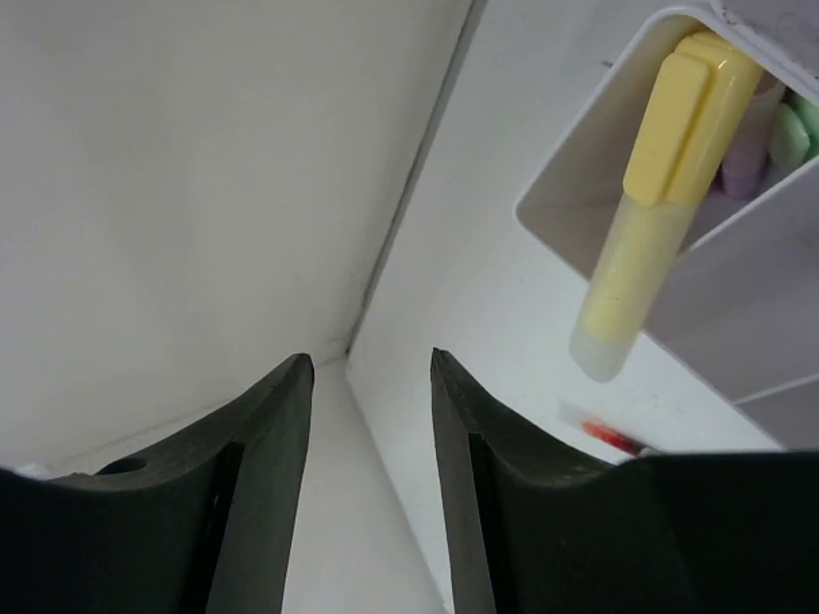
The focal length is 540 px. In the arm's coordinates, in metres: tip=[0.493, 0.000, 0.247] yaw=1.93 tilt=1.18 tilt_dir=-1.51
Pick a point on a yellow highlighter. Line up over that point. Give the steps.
Yellow highlighter: at (706, 81)
Where the gripper would land: (615, 288)
Error right in the image ≈ 0.011 m
Error up in the image ≈ 0.069 m
Image right, in the arm's axes = (cos(yaw), sin(yaw)) = (cos(1.93), sin(1.93)) = (-0.352, 0.936)
Image up, in the arm's axes = (-sin(yaw), cos(yaw)) = (-0.936, -0.352)
Move = error right × image right + error up × image up = 0.011 × (-0.352, 0.936) + 0.069 × (-0.936, -0.352) = (-0.068, -0.014) m
Target = tip + move = (0.493, 0.000) + (-0.068, -0.014) = (0.425, -0.014) m
Length of the move = √((-0.068)² + (-0.014)²) = 0.069 m
Already lined up (within 0.02 m)? 0.069 ≥ 0.02, so no
